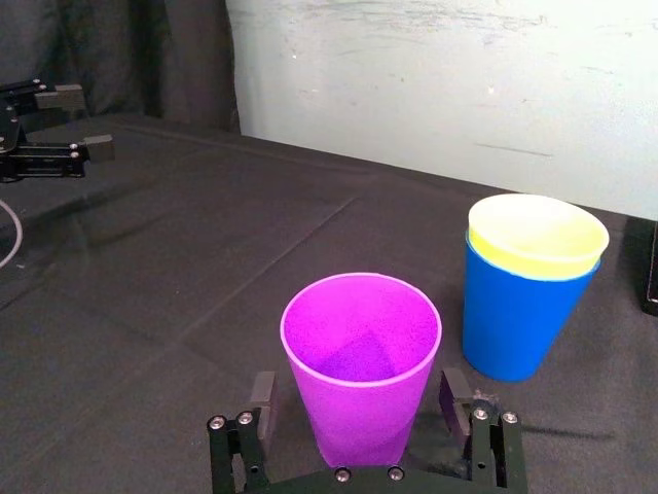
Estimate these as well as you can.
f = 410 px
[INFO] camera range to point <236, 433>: 15 cm
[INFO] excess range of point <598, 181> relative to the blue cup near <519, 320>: 41 cm
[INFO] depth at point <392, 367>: 20 cm
